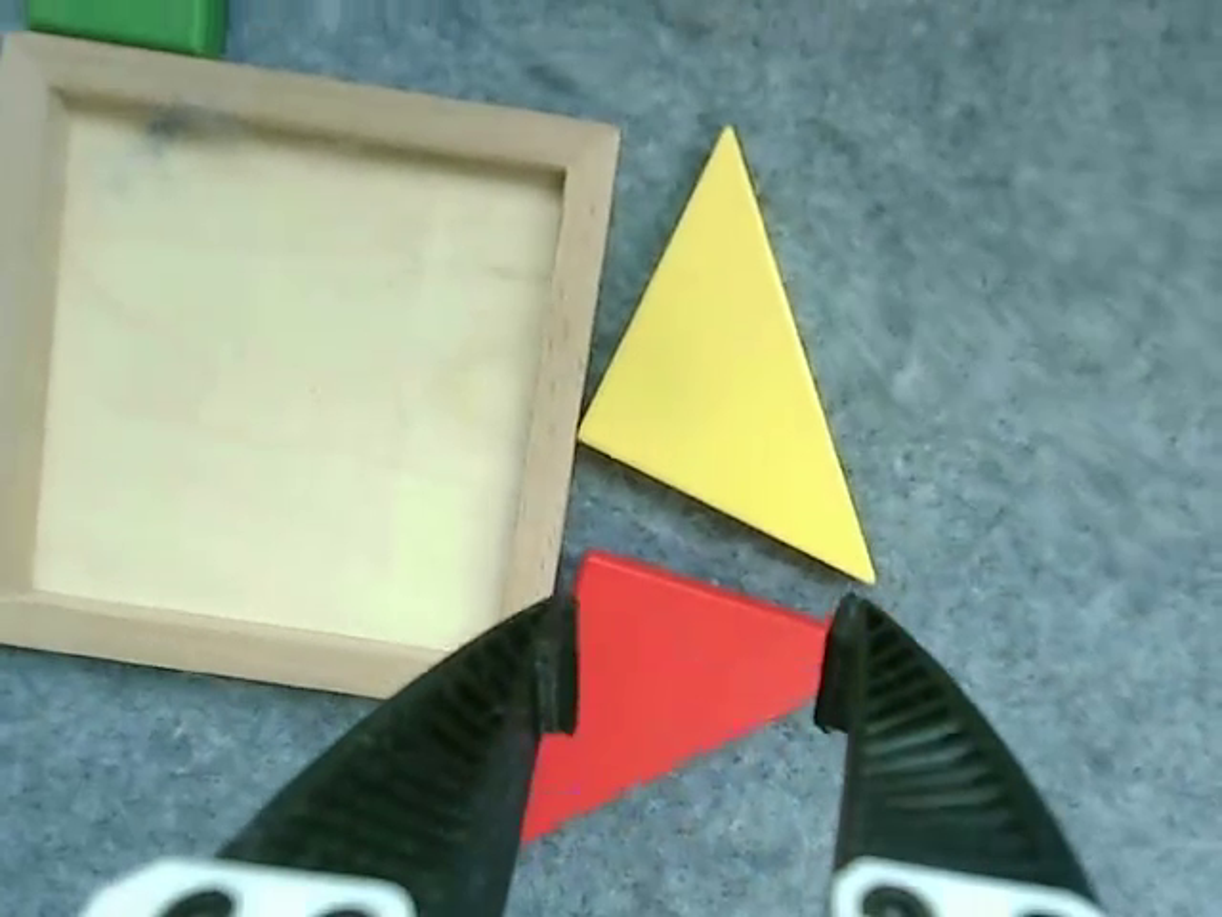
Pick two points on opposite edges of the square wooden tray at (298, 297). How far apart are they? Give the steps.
Physical span ≈ 12.2 cm
Opposite edges: (224, 674), (313, 76)
Span in pixels = √((313 - 224)² + (674 - 76)²) = 605 px
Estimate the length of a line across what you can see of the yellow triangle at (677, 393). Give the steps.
Physical span ≈ 4.8 cm
Opposite edges: (581, 424), (804, 353)
Span in pixels = √((804 - 581)² + (424 - 353)²) = 234 px
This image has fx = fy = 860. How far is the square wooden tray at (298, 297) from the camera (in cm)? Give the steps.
Distance from the camera = focal length × physical span / span in pixels = 860 × 12.2 / 605 = 17.3 cm
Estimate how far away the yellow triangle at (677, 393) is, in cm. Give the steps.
Distance from the camera = focal length × physical span / span in pixels = 860 × 4.8 / 234 = 17.6 cm
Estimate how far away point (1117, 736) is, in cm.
18.9
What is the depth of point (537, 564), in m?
0.18
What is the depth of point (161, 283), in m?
0.18
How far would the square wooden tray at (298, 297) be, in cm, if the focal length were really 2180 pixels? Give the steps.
Distance from the camera = focal length × physical span / span in pixels = 2180 × 12.2 / 605 = 44.0 cm
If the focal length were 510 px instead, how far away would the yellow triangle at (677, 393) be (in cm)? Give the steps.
Distance from the camera = focal length × physical span / span in pixels = 510 × 4.8 / 234 = 10.5 cm
